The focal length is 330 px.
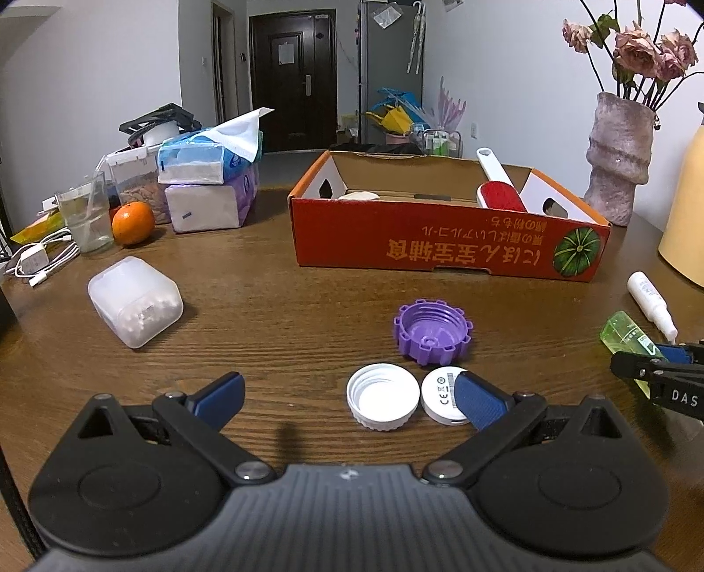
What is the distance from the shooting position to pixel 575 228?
263 millimetres

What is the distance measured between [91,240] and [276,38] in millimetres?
4538

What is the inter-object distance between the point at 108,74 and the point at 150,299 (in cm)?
296.4

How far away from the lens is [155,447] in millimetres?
59

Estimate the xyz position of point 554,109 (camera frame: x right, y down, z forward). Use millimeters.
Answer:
(746, -674, 894)

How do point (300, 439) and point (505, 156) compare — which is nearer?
point (300, 439)

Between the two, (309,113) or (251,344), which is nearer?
(251,344)

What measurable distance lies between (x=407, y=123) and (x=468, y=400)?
258.5 centimetres

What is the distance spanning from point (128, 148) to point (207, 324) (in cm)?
37.7

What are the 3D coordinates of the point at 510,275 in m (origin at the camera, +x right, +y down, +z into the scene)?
(0.160, -0.019, 0.304)

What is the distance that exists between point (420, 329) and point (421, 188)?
0.316m

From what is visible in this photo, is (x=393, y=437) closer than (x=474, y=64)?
Yes

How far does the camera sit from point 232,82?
3.134m

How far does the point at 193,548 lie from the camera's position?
0.035 meters

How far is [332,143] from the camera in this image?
432.0cm

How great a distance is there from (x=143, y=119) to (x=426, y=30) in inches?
110.76

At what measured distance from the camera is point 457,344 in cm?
20.2

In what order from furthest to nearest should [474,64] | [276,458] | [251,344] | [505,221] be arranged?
[474,64] > [505,221] > [251,344] > [276,458]

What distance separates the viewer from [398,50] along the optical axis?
7.468 ft

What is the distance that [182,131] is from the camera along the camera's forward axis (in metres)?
0.424

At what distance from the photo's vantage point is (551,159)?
990mm

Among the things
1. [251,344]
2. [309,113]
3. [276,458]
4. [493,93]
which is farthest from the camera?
[309,113]

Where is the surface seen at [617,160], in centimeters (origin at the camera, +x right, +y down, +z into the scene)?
(46.2, -23.1, 39.5)
